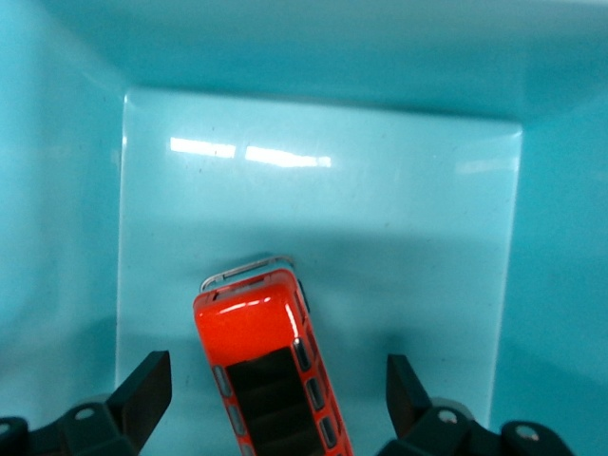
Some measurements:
Give me the direct distance from the spot at 553,284 to the bus @ 261,333.
Answer: roughly 14.7 cm
How much distance separates the camera from the spot at 164,26?
Answer: roughly 13.4 cm
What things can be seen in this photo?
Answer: A toy vehicle, a container and two black gripper fingers are in view.
Report the depth value at the spot at 26,439.
Answer: roughly 10.1 cm
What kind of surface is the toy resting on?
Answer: It is resting on the smooth, shiny, light blue bottom of a bin.
Of the spot at 553,284 and the bus @ 261,333, which has the smaller depth?
Answer: the bus @ 261,333
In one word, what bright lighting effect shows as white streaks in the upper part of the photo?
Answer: Reflection
